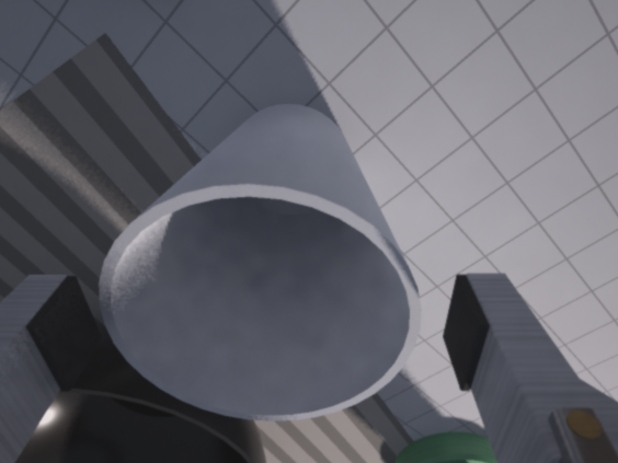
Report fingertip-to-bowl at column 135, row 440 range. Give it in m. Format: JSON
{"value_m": 0.285}

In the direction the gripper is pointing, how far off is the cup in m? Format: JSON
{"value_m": 0.061}

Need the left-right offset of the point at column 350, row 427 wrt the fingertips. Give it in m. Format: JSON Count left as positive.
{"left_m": -0.038}

